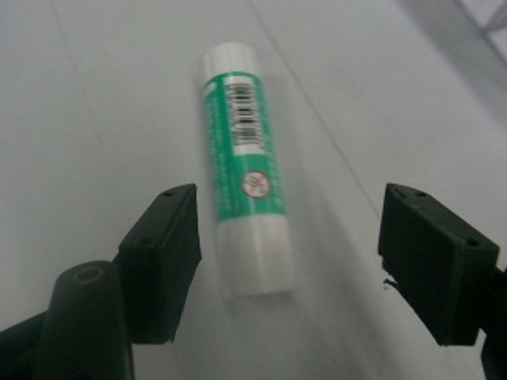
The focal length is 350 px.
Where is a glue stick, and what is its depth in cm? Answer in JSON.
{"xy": [254, 243], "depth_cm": 11.0}
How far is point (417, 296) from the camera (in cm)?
8.1
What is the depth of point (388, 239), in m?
0.095
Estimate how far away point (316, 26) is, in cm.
16.4
